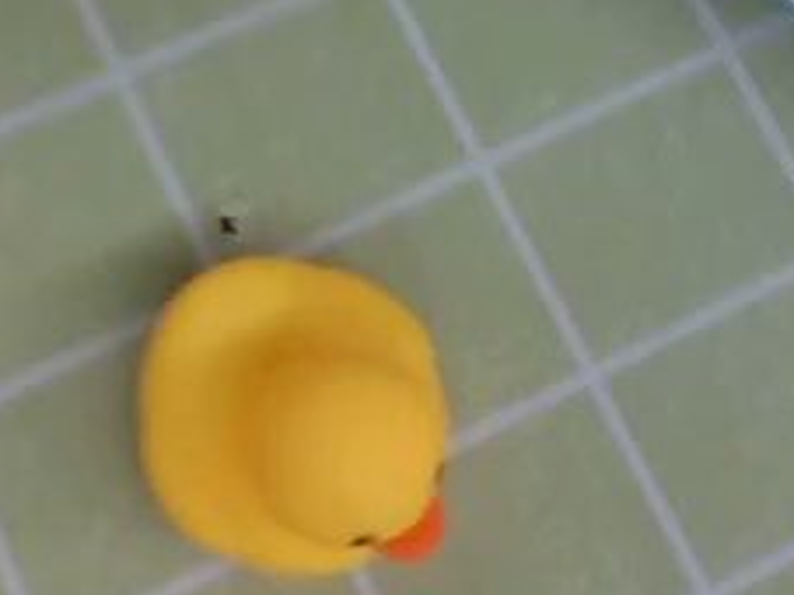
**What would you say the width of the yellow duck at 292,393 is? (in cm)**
About 4.7 centimeters, judging by the image.

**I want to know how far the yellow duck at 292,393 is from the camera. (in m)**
I'd say 0.301 meters.

